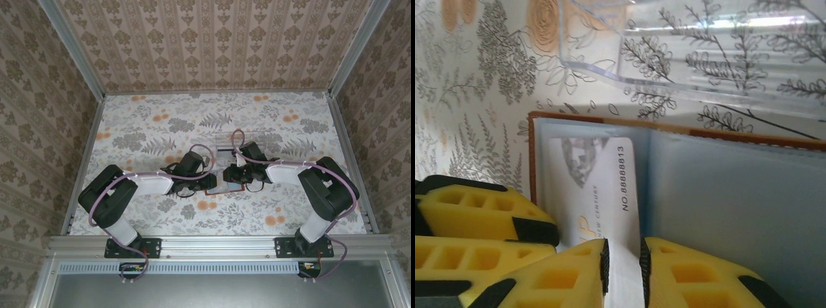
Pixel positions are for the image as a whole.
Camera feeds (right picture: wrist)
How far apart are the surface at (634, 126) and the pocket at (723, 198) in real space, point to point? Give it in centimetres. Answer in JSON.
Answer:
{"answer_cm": 4.5}
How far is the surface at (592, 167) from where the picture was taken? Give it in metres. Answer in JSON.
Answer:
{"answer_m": 0.106}
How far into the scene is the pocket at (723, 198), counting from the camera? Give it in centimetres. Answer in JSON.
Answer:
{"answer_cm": 8.5}
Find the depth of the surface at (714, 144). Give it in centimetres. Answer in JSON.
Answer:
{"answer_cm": 8.5}
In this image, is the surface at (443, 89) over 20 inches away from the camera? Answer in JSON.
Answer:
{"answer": false}
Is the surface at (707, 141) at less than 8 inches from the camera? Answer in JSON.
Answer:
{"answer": true}
